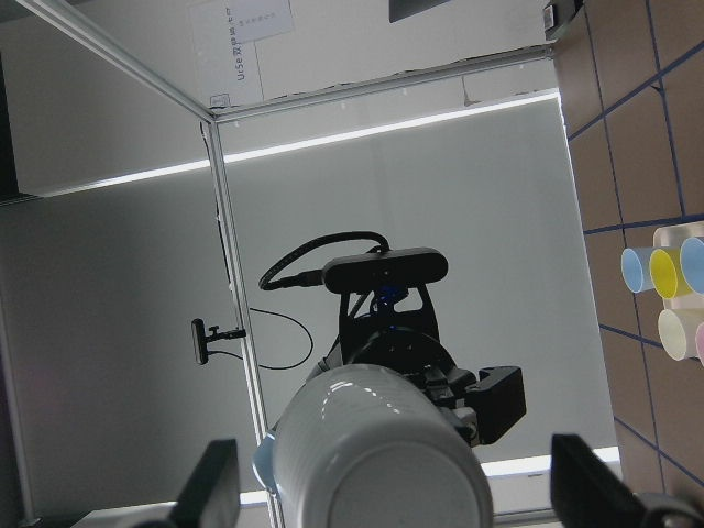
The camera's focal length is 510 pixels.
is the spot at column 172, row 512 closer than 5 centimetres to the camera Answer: nope
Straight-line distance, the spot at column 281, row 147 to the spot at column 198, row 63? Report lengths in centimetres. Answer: 58 centimetres
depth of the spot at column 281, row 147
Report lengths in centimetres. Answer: 229 centimetres
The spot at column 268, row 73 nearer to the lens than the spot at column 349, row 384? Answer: nope
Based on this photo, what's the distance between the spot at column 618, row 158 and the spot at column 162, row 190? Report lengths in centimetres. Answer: 200 centimetres
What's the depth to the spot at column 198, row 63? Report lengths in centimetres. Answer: 237 centimetres
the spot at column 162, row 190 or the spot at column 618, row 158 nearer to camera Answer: the spot at column 618, row 158
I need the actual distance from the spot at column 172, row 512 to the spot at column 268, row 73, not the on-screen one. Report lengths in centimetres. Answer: 242 centimetres
